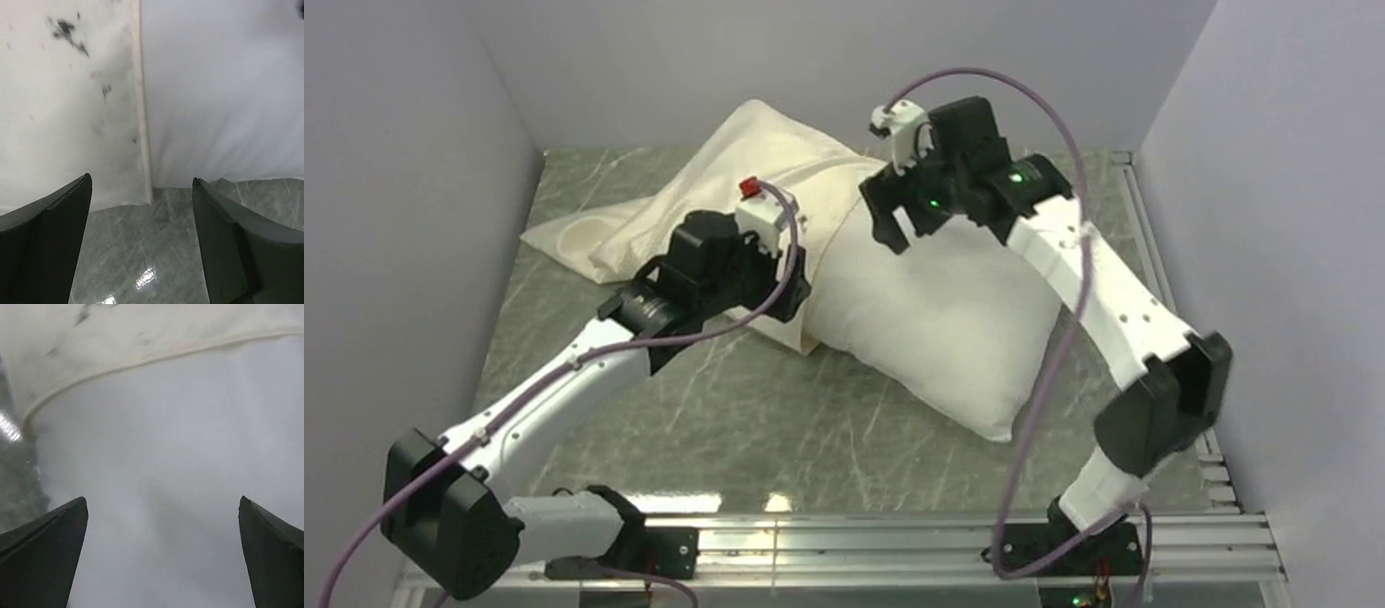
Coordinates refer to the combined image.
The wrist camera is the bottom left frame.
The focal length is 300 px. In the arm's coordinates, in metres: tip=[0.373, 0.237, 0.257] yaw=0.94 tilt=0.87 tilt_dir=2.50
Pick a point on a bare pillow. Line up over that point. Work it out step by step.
Bare pillow: at (211, 477)
Going straight down, the gripper lands at: (164, 493)
Error right in the image ≈ 0.033 m
Error up in the image ≈ 0.011 m
Image right, in the arm's axes = (cos(yaw), sin(yaw)) = (cos(0.94), sin(0.94)) = (0.590, 0.808)
Image up, in the arm's axes = (-sin(yaw), cos(yaw)) = (-0.808, 0.590)
Move = error right × image right + error up × image up = 0.033 × (0.590, 0.808) + 0.011 × (-0.808, 0.590) = (0.011, 0.033) m
New position = tip + move = (0.373, 0.237) + (0.011, 0.033) = (0.384, 0.270) m
Distance to move = √(0.011² + 0.033²) = 0.035 m
Lined up to begin with (within 0.02 m)? 0.035 ≥ 0.02, so no
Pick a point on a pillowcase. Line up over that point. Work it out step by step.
Pillowcase: at (173, 318)
Going straight down, the gripper lands at: (164, 493)
Error right in the image ≈ 0.006 m
Error up in the image ≈ 0.119 m
Image right, in the arm's axes = (cos(yaw), sin(yaw)) = (cos(0.94), sin(0.94)) = (0.590, 0.808)
Image up, in the arm's axes = (-sin(yaw), cos(yaw)) = (-0.808, 0.590)
Move = error right × image right + error up × image up = 0.006 × (0.590, 0.808) + 0.119 × (-0.808, 0.590) = (-0.093, 0.075) m
New position = tip + move = (0.373, 0.237) + (-0.093, 0.075) = (0.280, 0.312) m
Distance to move = √((-0.093)² + 0.075²) = 0.119 m
Lined up to begin with (within 0.02 m)? 0.119 ≥ 0.02, so no
